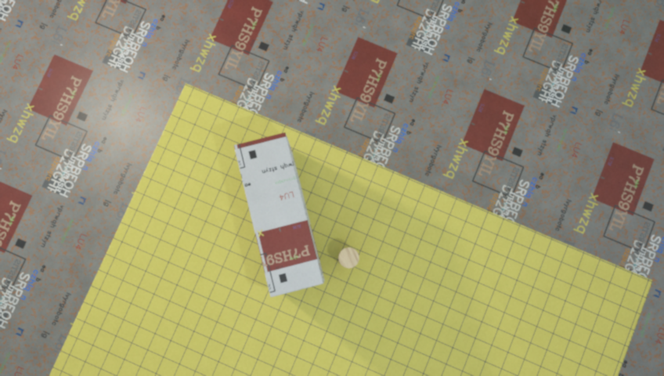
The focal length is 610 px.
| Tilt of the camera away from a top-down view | 7 degrees |
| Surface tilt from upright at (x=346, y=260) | 90 degrees |
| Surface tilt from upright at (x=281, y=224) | 90 degrees |
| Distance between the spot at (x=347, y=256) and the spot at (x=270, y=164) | 19.1 centimeters |
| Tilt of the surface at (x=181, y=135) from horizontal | 0 degrees |
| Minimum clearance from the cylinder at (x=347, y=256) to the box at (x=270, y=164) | 3.1 centimeters |
